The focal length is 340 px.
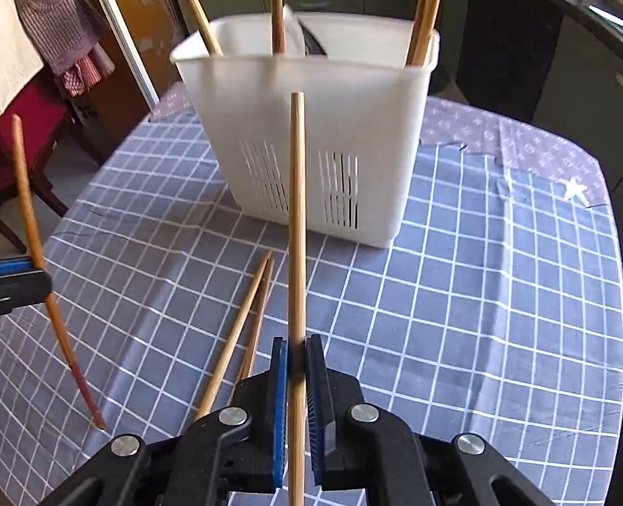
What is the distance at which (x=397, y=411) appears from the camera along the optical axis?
0.201 metres

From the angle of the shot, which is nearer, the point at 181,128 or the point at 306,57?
the point at 306,57

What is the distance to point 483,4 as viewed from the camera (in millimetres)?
924

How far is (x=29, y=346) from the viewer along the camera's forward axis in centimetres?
24.3

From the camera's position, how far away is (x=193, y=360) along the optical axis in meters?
0.230

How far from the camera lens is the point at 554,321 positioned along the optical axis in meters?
0.217

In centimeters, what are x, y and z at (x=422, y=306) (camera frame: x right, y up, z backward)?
(8.0, -3.8, -23.7)

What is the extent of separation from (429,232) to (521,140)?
188 mm

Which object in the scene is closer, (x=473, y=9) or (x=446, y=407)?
(x=446, y=407)

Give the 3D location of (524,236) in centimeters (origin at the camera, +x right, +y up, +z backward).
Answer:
(18.7, 1.6, -25.8)

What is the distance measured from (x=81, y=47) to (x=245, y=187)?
1.148 meters

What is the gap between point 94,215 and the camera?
0.320 meters

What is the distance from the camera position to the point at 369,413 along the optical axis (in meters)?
0.078

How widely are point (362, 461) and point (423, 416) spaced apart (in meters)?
0.154

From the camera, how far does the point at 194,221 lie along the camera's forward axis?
0.975 ft

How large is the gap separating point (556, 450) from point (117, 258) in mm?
402

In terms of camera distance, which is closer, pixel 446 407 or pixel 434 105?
pixel 446 407
